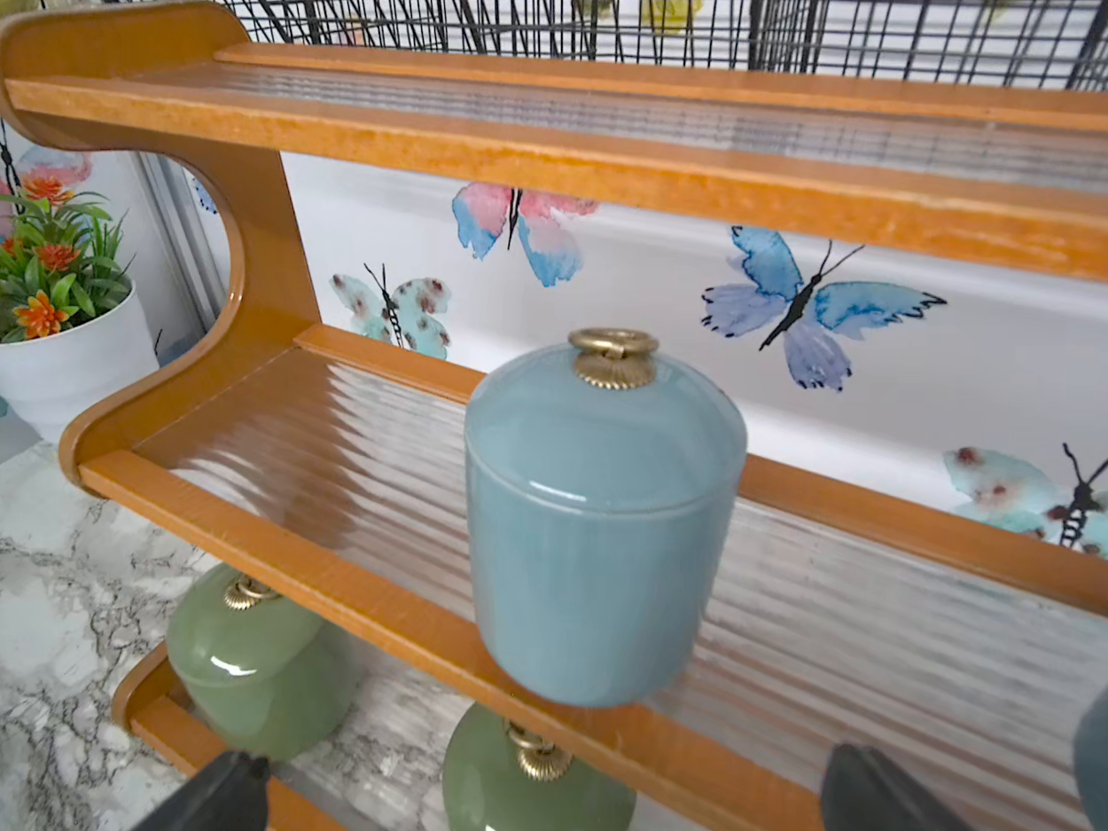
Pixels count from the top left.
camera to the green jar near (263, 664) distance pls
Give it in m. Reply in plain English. It's about 0.261 metres away.
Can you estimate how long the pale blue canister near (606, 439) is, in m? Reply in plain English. Probably 0.097 metres.
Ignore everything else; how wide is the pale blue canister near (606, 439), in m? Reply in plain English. Maybe 0.065 metres.
